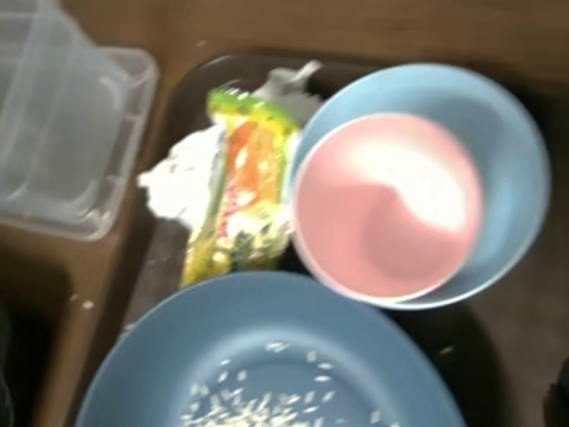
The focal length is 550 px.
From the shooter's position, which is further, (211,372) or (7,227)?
(7,227)

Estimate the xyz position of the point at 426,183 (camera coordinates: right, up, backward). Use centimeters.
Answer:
(5.7, 1.2, -22.3)

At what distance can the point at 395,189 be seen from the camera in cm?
23.0

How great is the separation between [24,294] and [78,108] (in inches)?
5.51

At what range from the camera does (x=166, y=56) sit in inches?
15.54

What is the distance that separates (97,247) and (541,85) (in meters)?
0.293

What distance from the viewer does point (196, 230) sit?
311 mm

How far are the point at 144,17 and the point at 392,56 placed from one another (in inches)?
7.71

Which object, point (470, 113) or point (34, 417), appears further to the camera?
point (34, 417)

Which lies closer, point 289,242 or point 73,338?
point 289,242

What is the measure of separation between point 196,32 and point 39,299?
21.9 centimetres

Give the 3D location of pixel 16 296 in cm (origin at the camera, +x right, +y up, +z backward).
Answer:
(-19.2, -5.9, -38.6)

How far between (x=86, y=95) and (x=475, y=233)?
26.2 centimetres

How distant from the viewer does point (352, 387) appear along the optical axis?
28.8 cm

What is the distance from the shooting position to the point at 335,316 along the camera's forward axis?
271 millimetres

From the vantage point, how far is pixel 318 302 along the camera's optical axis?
272 mm

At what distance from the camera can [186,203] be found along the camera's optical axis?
1.068 feet

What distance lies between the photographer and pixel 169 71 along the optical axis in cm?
39.0

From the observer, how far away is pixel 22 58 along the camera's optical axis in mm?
295

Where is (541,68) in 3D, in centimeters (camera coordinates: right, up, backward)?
(14.1, 8.0, -30.3)

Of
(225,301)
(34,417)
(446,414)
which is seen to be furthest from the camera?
(34,417)

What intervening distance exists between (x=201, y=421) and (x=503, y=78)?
258 mm

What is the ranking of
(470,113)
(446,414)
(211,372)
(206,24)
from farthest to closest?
(206,24), (211,372), (470,113), (446,414)
